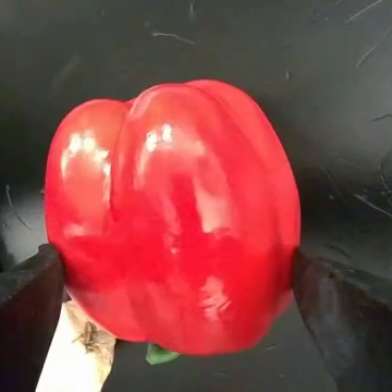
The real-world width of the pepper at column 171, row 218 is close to 76 mm.
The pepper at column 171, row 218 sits 91 mm from the camera.
